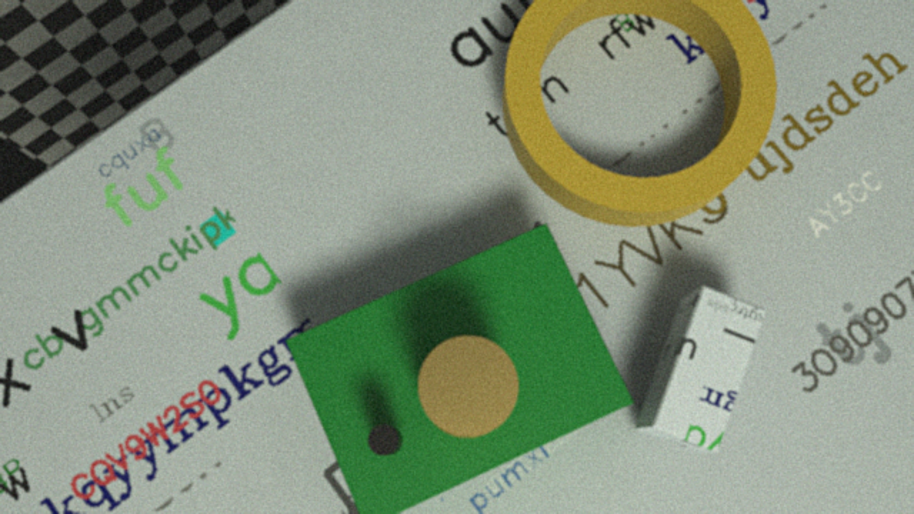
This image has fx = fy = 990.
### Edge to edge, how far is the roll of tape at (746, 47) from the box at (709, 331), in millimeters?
31

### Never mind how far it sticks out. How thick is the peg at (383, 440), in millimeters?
10

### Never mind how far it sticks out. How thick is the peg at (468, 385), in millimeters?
30

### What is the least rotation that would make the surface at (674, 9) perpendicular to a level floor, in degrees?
0

